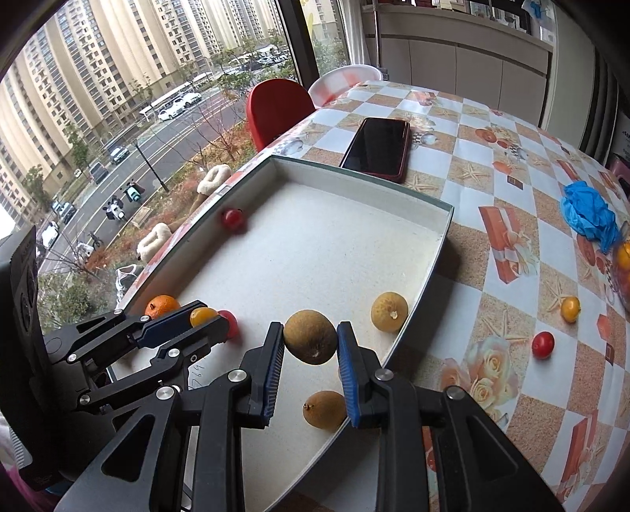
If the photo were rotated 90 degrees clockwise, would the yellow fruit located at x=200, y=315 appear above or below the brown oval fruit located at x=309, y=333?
above
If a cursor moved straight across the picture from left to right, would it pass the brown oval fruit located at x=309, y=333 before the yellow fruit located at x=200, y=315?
no
